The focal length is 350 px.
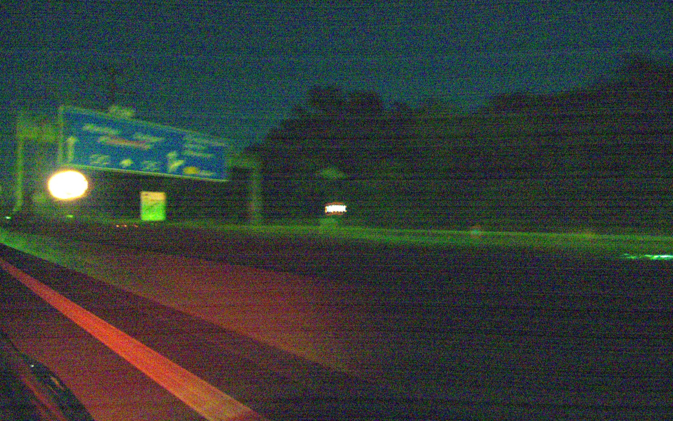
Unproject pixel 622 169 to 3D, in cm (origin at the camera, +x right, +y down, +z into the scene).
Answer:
(1796, -238, 2159)

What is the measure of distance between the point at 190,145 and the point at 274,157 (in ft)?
57.6

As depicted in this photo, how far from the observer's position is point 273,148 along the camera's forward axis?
52181 mm

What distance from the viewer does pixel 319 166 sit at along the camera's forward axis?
35692 millimetres

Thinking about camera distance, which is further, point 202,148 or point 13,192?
point 202,148

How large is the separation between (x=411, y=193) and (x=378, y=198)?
8.98ft

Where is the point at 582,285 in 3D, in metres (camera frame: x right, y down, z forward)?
(1.74, 0.51, 2.42)

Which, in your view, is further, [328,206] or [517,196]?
[328,206]

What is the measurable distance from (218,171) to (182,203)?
78.7 ft

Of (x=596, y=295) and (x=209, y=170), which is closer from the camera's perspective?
(x=596, y=295)

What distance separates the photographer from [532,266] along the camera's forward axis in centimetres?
281

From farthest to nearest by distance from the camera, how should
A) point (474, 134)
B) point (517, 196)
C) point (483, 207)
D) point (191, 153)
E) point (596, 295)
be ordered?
point (191, 153)
point (474, 134)
point (483, 207)
point (517, 196)
point (596, 295)

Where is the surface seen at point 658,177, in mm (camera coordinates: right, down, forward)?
(17528, -1660, 18718)

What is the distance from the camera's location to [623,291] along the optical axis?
7.42ft

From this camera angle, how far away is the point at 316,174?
35.1m

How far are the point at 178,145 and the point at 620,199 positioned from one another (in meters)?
33.7

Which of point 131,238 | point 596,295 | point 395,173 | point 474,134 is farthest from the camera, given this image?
point 474,134

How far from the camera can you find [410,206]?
2858 centimetres

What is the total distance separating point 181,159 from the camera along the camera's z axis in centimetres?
3260

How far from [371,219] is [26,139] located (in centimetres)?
2630

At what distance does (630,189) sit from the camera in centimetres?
1966

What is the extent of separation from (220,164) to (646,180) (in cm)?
3287

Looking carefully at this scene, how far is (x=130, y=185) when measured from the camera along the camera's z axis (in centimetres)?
7397
